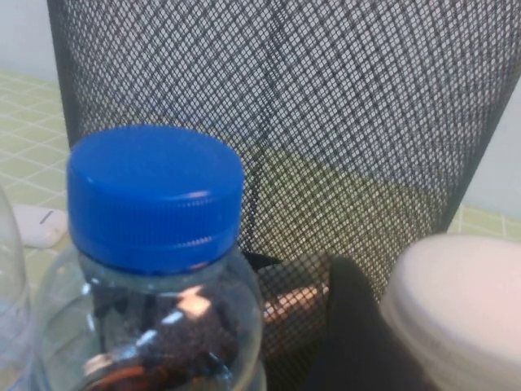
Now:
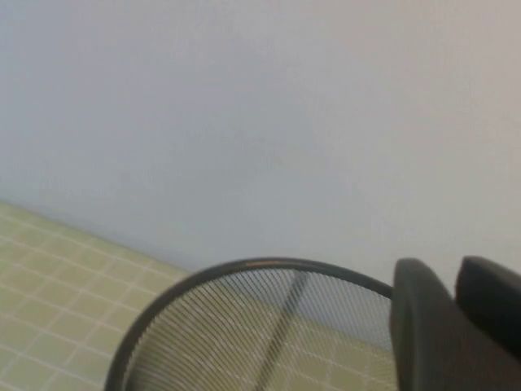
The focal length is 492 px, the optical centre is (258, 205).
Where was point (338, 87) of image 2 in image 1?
out of view
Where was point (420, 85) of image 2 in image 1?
out of view
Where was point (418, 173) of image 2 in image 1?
out of view
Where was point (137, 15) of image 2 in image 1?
out of view
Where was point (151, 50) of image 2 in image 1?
out of view
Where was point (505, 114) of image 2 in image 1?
out of view
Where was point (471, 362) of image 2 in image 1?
on the gripper
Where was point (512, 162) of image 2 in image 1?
out of view
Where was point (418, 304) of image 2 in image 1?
on the gripper
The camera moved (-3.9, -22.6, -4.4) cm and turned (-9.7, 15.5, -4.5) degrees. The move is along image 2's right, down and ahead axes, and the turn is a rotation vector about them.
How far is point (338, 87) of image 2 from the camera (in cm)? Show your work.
Match in image 1: out of view, so can't triangulate
Depth ~ 48.6 cm
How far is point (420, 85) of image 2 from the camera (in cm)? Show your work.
Match in image 1: out of view, so can't triangulate
Depth ~ 45.5 cm
